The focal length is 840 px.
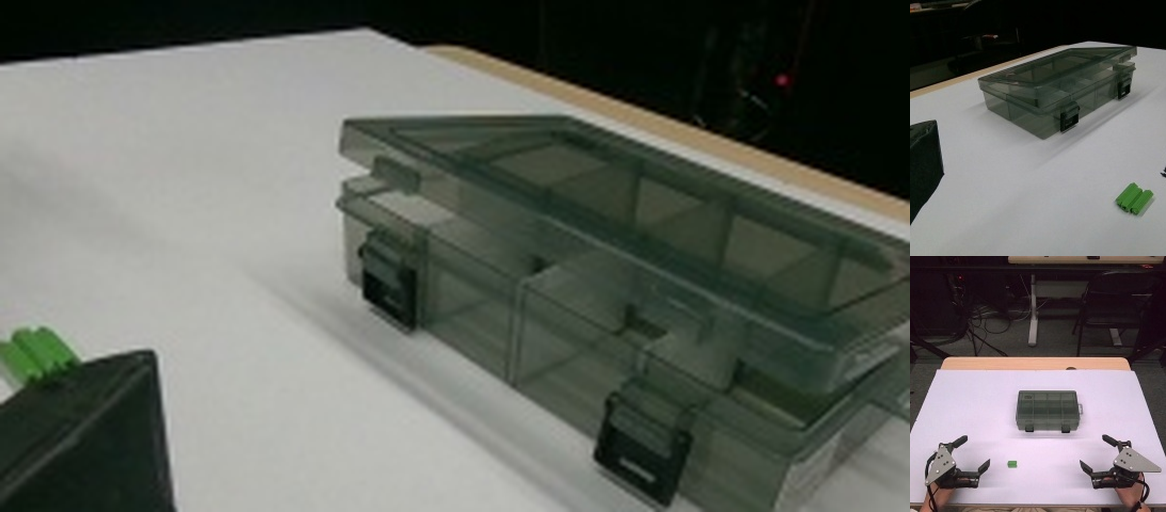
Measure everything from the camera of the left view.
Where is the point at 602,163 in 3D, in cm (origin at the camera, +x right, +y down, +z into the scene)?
(6.9, -4.2, 38.8)

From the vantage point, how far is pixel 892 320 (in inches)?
8.63

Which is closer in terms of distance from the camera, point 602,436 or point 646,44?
point 602,436

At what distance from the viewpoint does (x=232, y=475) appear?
0.780 ft

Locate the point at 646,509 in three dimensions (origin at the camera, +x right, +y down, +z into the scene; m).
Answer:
(0.055, 0.073, 0.233)

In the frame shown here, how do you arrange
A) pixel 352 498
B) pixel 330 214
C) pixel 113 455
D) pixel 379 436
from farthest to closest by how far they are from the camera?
1. pixel 330 214
2. pixel 379 436
3. pixel 352 498
4. pixel 113 455

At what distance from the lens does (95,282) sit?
0.33 m

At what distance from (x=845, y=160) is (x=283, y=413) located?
1.90 m

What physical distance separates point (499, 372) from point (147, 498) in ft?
0.69

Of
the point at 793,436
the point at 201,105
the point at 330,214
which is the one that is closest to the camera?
the point at 793,436

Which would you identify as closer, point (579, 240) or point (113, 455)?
point (113, 455)

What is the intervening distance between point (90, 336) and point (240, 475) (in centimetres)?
9.5

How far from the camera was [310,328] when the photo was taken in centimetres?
31.1

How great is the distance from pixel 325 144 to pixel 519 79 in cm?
26.2

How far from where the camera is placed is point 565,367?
10.16 inches

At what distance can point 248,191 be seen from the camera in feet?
1.38

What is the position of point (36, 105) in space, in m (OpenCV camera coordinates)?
(-0.241, -0.086, 0.506)

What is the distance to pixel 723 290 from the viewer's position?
21.6cm

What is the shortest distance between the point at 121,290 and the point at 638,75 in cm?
164.8

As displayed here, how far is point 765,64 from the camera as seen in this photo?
6.178ft

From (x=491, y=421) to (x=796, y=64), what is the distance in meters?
1.89

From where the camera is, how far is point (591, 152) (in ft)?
1.28

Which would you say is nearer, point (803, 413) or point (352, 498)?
point (352, 498)
